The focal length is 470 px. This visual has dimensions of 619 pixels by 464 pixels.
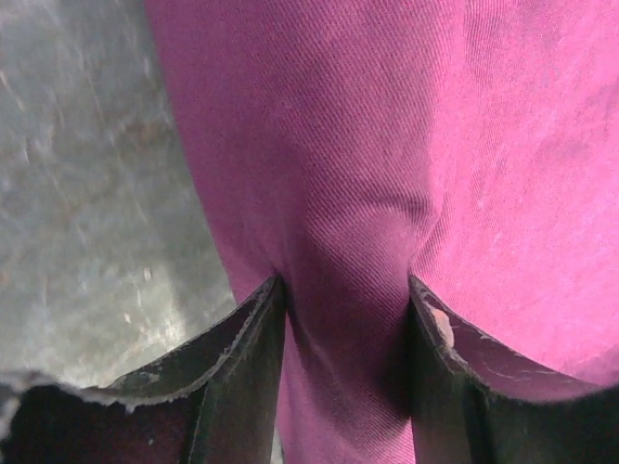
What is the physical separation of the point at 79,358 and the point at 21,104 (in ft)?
0.25

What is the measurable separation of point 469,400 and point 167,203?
4.48 inches

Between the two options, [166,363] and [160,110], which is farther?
[160,110]

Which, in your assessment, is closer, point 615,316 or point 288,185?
point 288,185

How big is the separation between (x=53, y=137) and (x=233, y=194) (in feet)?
0.16

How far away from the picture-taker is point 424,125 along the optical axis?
4.96 inches

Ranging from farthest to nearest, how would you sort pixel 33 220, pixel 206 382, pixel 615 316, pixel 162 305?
pixel 615 316
pixel 162 305
pixel 33 220
pixel 206 382

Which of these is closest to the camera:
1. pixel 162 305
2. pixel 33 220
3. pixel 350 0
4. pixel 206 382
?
pixel 206 382

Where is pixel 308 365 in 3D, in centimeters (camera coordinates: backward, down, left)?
(-13.4, 3.8, 0.0)

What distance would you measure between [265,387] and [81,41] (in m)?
0.10

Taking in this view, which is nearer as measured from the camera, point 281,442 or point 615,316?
point 281,442

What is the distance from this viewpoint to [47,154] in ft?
0.42

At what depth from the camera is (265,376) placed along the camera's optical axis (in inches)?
4.13

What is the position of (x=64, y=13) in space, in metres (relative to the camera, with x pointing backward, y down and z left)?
(-0.120, -0.054, 0.061)

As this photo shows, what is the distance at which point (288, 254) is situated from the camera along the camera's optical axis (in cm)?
12.7

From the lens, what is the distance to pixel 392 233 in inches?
4.94

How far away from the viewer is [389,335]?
12.3 cm

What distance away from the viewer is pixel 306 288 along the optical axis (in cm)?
12.5

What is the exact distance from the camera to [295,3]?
109mm

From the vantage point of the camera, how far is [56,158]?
13.0cm

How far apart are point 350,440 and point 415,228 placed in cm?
6.3

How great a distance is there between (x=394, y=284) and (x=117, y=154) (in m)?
0.09

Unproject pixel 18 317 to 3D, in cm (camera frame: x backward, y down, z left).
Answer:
(-13.9, 2.4, 8.2)
